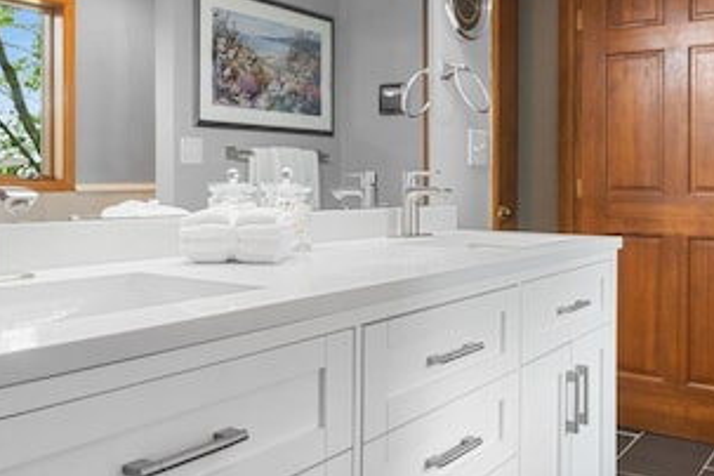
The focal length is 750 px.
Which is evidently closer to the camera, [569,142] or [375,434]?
[375,434]

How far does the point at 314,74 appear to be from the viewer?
1.94 metres

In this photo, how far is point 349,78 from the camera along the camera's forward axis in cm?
204

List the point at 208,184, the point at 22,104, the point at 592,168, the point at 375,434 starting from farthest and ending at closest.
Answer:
the point at 592,168
the point at 208,184
the point at 22,104
the point at 375,434

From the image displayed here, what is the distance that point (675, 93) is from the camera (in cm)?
297

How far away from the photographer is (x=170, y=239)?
61.2 inches

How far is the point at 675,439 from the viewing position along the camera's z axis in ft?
9.83

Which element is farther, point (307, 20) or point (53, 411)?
point (307, 20)

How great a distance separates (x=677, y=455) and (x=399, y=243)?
5.27ft

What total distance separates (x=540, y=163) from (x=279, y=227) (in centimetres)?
248

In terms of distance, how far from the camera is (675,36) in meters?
2.96

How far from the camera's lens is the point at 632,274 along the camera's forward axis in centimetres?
312

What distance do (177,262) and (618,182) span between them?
2.24 m

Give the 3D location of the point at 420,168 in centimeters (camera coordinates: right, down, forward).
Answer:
(20, -22, 228)

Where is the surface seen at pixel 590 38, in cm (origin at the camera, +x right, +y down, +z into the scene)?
(103, -88, 319)

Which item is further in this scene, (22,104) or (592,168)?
(592,168)

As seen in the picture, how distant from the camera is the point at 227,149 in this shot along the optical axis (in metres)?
1.69

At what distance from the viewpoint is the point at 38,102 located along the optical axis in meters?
1.38

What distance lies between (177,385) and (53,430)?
146 millimetres

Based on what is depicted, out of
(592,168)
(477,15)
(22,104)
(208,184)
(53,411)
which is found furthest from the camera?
(592,168)

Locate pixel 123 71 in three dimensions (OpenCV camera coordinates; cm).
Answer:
(-45, -32, 149)

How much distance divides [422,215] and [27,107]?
4.00 feet

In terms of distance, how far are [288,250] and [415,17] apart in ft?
3.50
